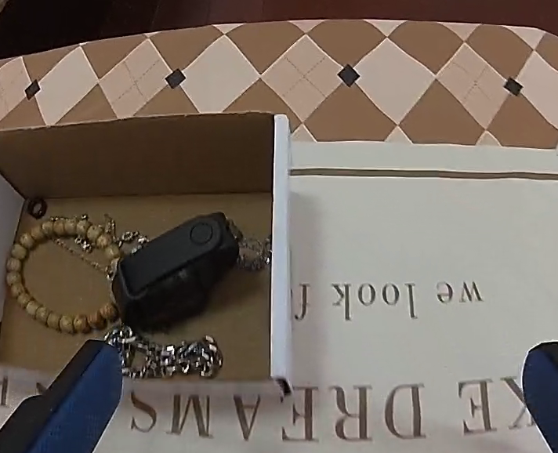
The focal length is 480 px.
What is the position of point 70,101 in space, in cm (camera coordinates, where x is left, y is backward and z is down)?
(15.4, -32.3, -8.9)

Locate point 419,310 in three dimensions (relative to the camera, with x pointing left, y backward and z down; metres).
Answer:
(-0.074, -0.247, 0.045)

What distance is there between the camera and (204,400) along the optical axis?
234mm

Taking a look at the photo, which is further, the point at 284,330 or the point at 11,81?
the point at 11,81

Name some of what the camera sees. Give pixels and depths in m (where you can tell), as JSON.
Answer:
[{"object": "wooden bead bracelet", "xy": [50, 277]}, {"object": "silver chain", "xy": [175, 355]}, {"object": "diamond-patterned table", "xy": [247, 58], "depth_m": 0.328}]

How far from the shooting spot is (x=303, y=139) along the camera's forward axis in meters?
0.296

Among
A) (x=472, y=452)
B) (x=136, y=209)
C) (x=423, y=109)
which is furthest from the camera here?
(x=423, y=109)

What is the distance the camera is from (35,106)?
1.066 ft

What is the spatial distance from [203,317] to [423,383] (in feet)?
0.392

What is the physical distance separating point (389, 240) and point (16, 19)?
1.222m

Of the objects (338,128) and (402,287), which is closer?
(402,287)

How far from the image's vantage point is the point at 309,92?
1.022 ft

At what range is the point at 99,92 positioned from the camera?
324 millimetres

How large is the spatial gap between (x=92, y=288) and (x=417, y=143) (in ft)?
0.701

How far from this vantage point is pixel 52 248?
0.273m

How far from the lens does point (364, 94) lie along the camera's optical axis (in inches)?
12.15

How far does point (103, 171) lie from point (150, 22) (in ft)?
2.857

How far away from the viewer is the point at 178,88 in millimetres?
320
